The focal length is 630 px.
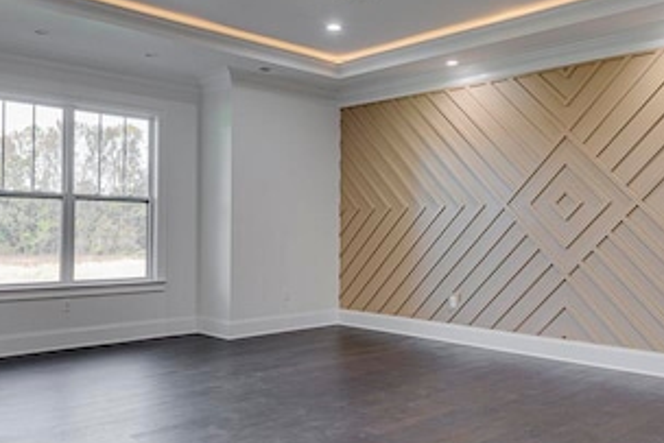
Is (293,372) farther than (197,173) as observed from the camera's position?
No

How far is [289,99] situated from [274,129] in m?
0.42

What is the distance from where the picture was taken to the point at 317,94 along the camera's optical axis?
751 cm

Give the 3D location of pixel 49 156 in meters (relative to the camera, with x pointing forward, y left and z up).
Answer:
(6.17, 2.71, 0.62)

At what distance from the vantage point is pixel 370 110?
292 inches

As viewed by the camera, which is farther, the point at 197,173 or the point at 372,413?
the point at 197,173

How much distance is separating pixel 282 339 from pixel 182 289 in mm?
1319

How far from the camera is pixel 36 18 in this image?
4.87m

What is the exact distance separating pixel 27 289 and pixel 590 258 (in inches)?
201

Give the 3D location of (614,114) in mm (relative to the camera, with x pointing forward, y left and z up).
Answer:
(5285, -2389, 894)

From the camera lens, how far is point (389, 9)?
5.17m

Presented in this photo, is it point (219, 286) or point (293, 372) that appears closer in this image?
point (293, 372)

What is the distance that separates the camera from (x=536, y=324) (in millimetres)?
5791

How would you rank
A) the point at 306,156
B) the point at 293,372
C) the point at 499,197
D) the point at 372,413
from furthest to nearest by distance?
the point at 306,156
the point at 499,197
the point at 293,372
the point at 372,413

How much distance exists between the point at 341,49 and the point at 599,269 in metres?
3.27

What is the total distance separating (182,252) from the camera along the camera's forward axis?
704 centimetres

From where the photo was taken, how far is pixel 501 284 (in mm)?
6069

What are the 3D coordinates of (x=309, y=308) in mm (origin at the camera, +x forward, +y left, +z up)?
(7384, 259, -1035)

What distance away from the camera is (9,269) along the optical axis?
588 centimetres

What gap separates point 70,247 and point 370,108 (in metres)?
3.59

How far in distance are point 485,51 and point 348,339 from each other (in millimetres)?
3171

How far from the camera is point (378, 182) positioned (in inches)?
286

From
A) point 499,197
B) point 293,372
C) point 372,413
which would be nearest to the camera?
point 372,413
